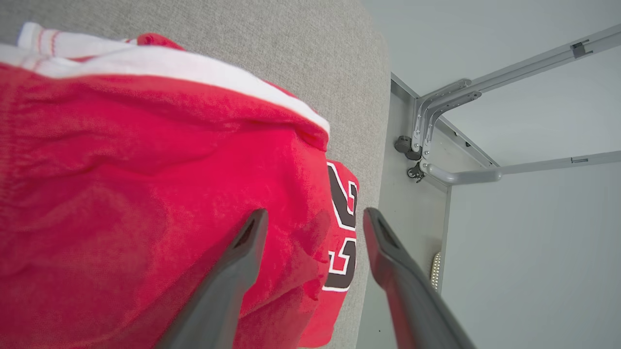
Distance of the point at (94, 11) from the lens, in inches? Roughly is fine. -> approximately 5in
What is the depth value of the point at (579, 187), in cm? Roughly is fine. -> approximately 52cm
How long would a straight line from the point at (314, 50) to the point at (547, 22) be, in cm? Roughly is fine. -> approximately 63cm
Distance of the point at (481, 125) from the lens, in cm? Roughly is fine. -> approximately 84cm
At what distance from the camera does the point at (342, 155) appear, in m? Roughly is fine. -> approximately 0.26m
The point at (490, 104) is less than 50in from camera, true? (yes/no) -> yes
